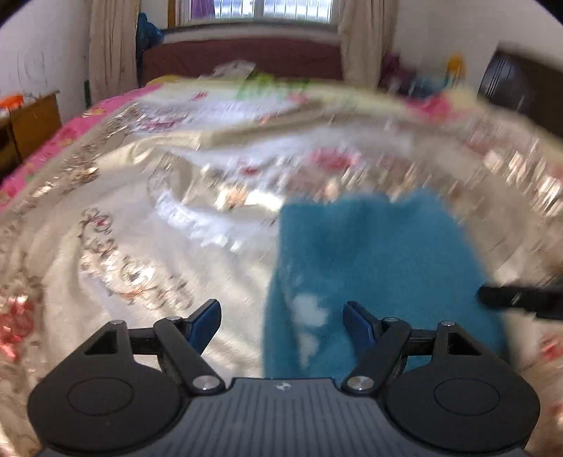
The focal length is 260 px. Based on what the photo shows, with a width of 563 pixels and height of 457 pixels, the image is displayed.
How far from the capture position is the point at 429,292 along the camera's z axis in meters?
0.170

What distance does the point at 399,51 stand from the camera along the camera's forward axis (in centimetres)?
154.0

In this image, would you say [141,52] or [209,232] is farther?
[141,52]

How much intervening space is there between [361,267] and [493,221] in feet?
1.200

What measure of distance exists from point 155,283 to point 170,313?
0.123ft

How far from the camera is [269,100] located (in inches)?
30.14

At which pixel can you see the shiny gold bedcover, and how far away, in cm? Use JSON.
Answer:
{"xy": [116, 246], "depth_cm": 24.7}

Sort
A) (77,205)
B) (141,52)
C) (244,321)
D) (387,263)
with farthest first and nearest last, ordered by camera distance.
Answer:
(141,52) → (77,205) → (244,321) → (387,263)

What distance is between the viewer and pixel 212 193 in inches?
13.39

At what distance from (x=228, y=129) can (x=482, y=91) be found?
1.502 meters

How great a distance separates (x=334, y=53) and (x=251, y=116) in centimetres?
149.3

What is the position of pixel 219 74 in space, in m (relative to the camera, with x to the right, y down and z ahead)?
(-0.425, -1.125, 1.441)

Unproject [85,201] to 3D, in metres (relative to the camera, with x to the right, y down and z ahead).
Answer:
(-0.281, -0.060, 0.292)

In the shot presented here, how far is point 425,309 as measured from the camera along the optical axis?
0.527 ft

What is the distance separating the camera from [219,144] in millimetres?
459

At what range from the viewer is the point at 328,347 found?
13.9cm

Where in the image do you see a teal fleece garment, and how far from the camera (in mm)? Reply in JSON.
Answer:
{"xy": [380, 267], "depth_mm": 192}

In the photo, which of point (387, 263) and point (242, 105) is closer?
point (387, 263)

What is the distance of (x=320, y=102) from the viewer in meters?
0.759

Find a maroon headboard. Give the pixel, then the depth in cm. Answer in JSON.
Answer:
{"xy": [248, 57], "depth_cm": 154.0}
